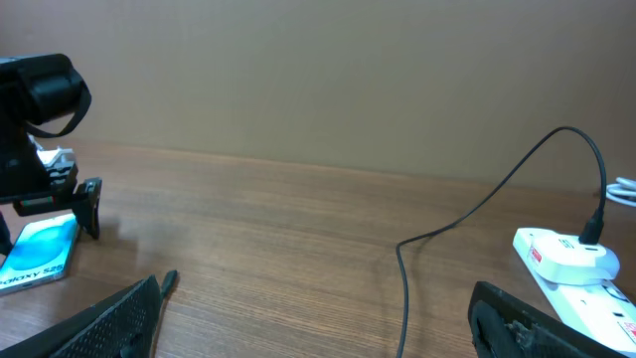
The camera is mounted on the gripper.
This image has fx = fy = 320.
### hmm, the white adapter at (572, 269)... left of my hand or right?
right

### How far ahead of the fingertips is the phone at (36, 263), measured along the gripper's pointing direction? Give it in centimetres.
22.5

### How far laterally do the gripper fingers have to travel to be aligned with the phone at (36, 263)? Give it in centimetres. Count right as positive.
-32.9

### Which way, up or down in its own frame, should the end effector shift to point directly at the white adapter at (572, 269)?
down

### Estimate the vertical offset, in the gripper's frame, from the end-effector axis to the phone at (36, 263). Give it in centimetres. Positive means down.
17.5

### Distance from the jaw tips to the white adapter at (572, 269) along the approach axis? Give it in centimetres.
17.1

